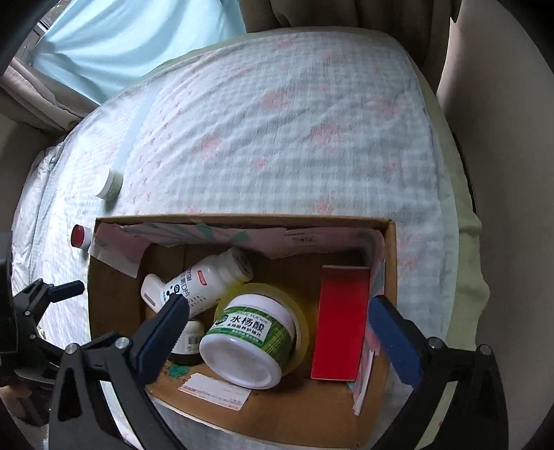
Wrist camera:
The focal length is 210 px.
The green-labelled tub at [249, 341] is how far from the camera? It's 13.0 cm away.
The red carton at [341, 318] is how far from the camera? It's 16.0 cm away.
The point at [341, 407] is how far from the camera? It's 13.1 cm away.
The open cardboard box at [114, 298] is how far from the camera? It's 21.4 cm away.
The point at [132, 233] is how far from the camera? It's 22.4 cm away.
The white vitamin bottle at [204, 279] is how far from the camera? It's 19.4 cm away.
